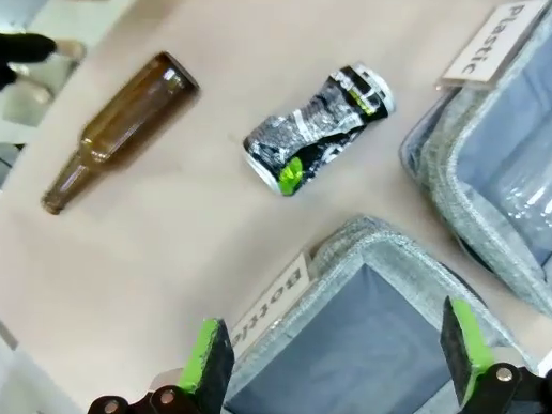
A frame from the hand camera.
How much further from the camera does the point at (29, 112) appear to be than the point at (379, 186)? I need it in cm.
86.0 centimetres.
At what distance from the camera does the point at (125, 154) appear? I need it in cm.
33.9 centimetres.
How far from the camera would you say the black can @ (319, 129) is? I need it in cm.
30.9 centimetres.
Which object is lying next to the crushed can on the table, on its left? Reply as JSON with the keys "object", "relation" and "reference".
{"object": "brown glass bottle", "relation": "next to", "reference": "crushed can"}
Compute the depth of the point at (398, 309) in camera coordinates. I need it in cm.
34.1 centimetres.
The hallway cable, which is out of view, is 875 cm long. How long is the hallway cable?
The hallway cable is 875 cm long.
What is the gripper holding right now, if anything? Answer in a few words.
Nothing, it's empty.
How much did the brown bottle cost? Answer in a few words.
Can't tell from the photo.
